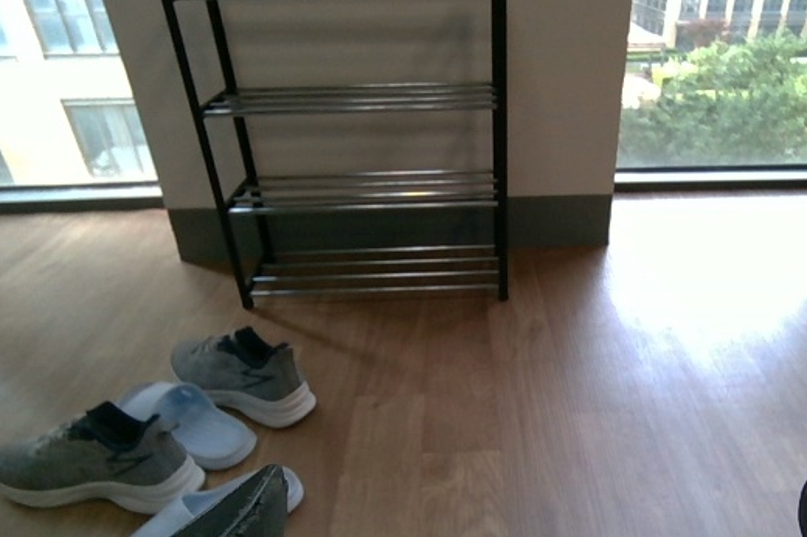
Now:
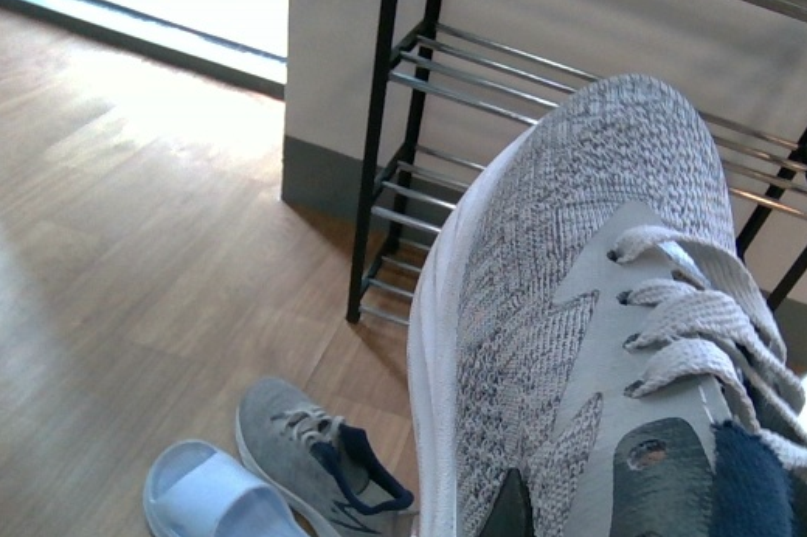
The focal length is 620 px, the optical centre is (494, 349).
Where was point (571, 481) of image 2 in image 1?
moved
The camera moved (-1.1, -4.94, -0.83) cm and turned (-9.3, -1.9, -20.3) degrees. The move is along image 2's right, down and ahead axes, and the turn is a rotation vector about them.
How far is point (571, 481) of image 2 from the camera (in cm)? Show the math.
In image 1: it moved, so can't triangulate
Depth ≈ 8.4 cm
